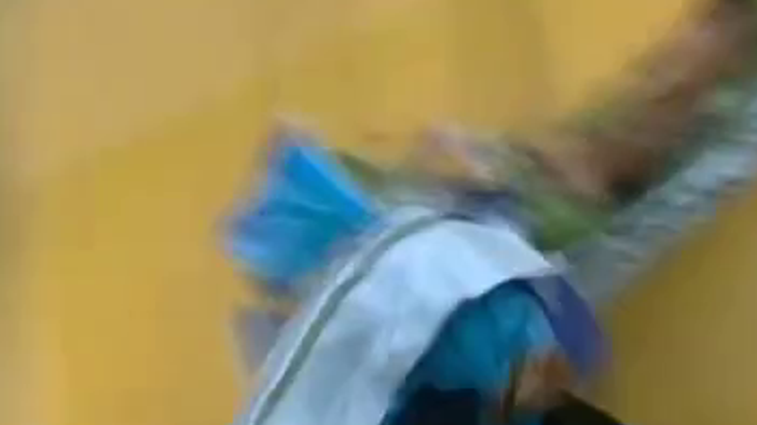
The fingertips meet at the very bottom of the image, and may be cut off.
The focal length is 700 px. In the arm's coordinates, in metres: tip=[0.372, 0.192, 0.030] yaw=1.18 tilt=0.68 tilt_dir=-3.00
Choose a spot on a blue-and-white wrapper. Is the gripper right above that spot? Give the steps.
Blue-and-white wrapper: pixel (397, 337)
Going straight down, the gripper lands at: (510, 415)
Error right in the image ~ -0.012 m
Error up in the image ~ 0.010 m
Image right, in the arm's axes = (cos(yaw), sin(yaw)) = (cos(1.18), sin(1.18)) = (0.381, 0.925)
Image up, in the arm's axes = (-sin(yaw), cos(yaw)) = (-0.925, 0.381)
Move = error right * image right + error up * image up = -0.012 * (0.381, 0.925) + 0.010 * (-0.925, 0.381) = (-0.014, -0.007) m
Goal = tip + move = (0.372, 0.192) + (-0.014, -0.007) = (0.358, 0.185) m
Distance to move = sqrt((-0.014)**2 + (-0.007)**2) = 0.016 m
Lined up (within 0.02 m)? 0.016 < 0.02, so yes
